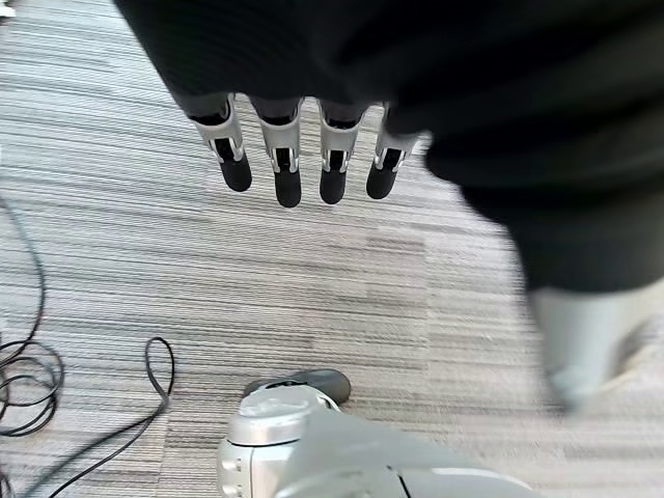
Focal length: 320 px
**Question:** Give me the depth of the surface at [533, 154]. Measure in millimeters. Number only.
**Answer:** 76

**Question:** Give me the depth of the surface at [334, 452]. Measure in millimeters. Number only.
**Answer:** 232

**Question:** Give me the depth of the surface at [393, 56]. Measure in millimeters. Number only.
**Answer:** 70

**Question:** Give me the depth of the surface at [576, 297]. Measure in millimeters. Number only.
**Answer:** 106

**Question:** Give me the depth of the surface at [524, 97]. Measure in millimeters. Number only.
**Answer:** 67

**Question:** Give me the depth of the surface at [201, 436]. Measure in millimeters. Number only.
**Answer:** 526

